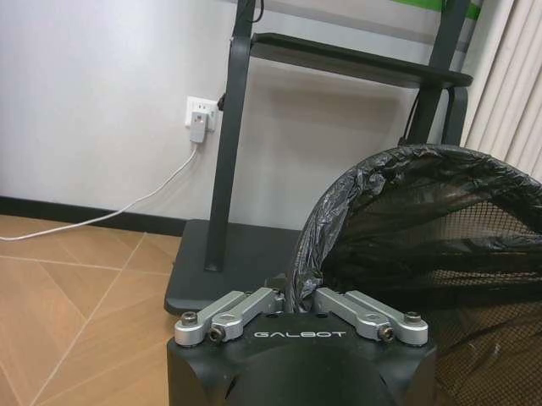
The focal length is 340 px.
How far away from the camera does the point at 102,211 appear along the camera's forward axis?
102.2 centimetres

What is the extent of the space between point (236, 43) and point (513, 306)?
0.656 metres

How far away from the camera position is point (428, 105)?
891mm

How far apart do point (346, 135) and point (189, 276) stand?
623 mm

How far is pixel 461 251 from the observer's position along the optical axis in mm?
254

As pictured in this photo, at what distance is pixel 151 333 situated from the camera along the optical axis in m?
0.648

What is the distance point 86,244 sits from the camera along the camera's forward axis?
0.922 m

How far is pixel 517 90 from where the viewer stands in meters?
0.862

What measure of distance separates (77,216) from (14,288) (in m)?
0.347

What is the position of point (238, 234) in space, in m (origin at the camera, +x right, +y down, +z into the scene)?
(-0.099, 0.076, 0.951)

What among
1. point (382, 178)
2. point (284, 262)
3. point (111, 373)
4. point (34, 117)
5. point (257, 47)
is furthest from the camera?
point (34, 117)

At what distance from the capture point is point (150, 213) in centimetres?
104.2

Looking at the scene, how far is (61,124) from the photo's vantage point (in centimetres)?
93.6

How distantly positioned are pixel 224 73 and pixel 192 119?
0.518 ft

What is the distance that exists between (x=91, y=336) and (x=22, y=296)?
19.9 centimetres

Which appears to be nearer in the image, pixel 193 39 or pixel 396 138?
pixel 193 39

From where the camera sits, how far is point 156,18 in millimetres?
869

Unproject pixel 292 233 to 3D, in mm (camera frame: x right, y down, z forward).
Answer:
(60, 77, 1032)

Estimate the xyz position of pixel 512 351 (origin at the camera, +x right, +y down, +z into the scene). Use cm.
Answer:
(17.8, 10.7, 24.6)

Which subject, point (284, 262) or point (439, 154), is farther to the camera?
point (284, 262)

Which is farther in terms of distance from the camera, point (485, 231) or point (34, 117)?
point (34, 117)

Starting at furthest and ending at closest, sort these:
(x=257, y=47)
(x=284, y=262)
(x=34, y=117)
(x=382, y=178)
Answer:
(x=34, y=117) → (x=284, y=262) → (x=257, y=47) → (x=382, y=178)

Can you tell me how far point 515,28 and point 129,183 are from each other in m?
1.112
